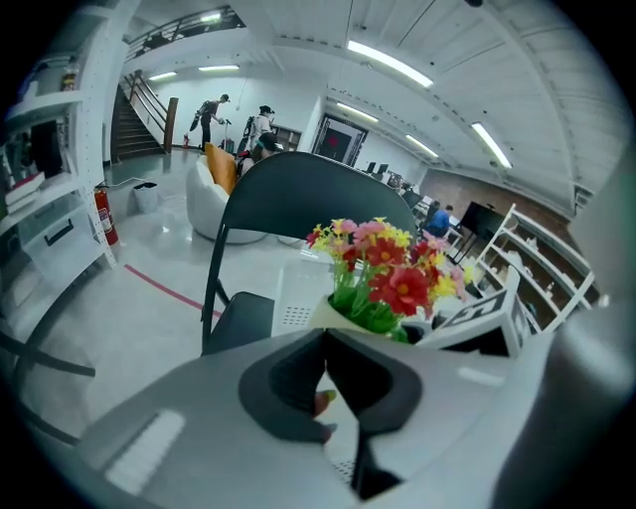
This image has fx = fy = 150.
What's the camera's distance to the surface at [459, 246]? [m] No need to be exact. 3.22
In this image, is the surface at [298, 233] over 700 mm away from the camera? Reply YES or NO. NO
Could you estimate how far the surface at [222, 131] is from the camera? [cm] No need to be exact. 274
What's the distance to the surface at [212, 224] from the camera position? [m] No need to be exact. 0.90
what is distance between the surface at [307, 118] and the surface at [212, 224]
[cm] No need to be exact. 355
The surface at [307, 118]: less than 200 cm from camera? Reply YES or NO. NO
